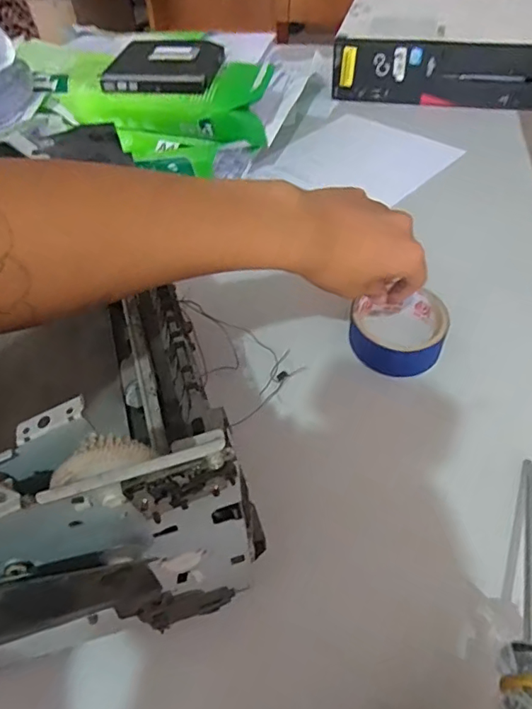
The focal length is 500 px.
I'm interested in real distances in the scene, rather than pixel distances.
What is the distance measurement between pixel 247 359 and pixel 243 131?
0.346m

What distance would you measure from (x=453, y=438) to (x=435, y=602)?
131 millimetres

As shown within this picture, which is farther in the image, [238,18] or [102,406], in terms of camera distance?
[238,18]

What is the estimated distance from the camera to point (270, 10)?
1.880 m

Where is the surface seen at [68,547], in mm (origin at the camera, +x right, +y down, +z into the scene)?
(-76, 74, 191)

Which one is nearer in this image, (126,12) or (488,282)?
(488,282)

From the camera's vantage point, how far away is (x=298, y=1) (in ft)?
5.556

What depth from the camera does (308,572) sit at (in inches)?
13.23

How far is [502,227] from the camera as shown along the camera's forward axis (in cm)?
59.7

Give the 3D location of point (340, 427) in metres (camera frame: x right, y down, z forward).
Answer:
(0.062, 0.061, 0.417)

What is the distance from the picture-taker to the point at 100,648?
29.8cm

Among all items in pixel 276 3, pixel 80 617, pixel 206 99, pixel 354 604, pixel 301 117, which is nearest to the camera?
pixel 80 617

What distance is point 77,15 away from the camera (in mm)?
2047

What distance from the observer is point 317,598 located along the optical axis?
1.064ft

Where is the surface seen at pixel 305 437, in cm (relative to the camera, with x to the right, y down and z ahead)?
(3.2, 6.8, 40.6)

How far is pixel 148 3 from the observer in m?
1.860

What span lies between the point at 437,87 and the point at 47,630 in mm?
895

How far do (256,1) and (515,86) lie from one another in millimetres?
1456

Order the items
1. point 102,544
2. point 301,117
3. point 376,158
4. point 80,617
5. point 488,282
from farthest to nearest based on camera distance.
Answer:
point 301,117 → point 376,158 → point 488,282 → point 80,617 → point 102,544

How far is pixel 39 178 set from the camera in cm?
19.7

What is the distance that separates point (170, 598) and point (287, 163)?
2.013ft

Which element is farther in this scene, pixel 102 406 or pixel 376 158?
pixel 376 158

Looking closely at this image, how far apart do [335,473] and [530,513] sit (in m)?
0.135
